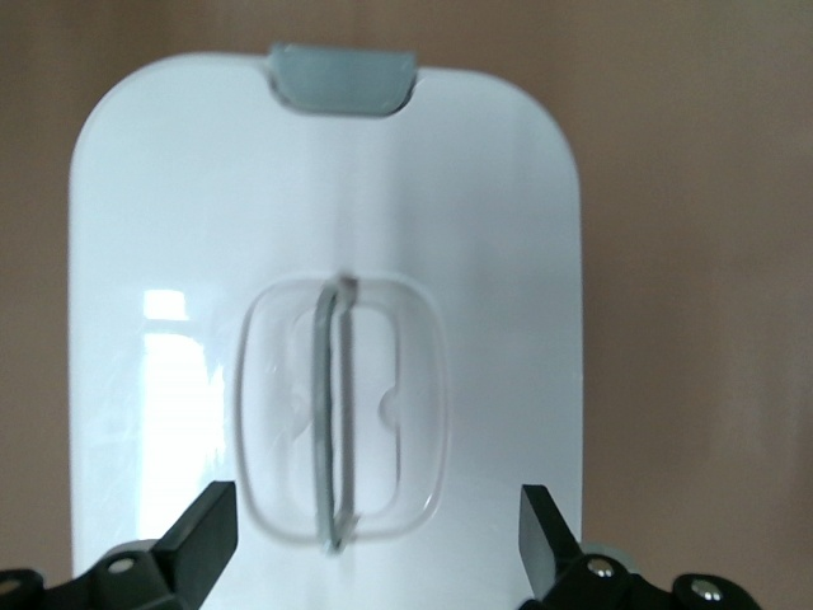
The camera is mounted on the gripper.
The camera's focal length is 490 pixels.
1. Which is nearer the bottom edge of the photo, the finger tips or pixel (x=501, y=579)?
Pixel (x=501, y=579)
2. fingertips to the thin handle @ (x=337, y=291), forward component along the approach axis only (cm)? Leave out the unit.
5.4
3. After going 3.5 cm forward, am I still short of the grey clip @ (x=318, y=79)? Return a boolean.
True
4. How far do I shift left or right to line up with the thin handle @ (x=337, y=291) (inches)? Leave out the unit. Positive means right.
-0.8
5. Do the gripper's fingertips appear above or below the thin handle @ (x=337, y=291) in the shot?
Below
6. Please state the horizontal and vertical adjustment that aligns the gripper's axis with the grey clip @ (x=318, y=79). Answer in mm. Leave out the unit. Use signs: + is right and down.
-29, -156
